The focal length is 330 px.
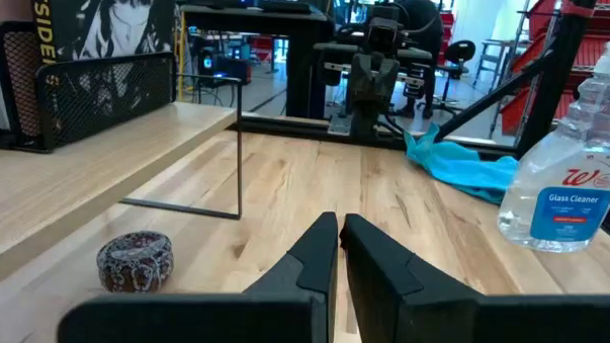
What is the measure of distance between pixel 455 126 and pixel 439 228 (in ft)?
1.195

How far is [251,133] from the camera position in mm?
803

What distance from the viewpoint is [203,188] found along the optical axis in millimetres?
524

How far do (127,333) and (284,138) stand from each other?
0.754 m

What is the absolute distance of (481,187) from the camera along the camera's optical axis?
1.849 ft

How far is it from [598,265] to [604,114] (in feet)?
0.950

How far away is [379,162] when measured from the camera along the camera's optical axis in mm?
682

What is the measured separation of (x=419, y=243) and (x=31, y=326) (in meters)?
0.411

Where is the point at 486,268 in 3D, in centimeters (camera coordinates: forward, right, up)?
(38.7, 21.8, -11.7)

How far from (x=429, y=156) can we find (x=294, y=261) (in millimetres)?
639

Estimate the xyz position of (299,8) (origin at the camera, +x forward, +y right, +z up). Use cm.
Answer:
(104.6, -1.6, 52.3)

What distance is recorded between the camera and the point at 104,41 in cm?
26.0

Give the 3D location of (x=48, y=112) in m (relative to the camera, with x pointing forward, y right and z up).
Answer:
(0.229, -0.178, 0.041)

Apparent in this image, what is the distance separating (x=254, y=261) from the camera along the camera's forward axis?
0.374m

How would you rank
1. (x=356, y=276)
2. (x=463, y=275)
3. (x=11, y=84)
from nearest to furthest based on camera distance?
(x=356, y=276), (x=11, y=84), (x=463, y=275)

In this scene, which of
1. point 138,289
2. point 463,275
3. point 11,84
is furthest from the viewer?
point 463,275

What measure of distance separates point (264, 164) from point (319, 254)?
0.565 meters

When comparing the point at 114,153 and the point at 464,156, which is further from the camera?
the point at 464,156

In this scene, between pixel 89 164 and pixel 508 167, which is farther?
pixel 508 167

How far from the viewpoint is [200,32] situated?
121.8 cm

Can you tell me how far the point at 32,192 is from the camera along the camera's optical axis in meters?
0.200

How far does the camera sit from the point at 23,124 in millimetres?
245

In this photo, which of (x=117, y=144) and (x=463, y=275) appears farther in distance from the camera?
(x=463, y=275)
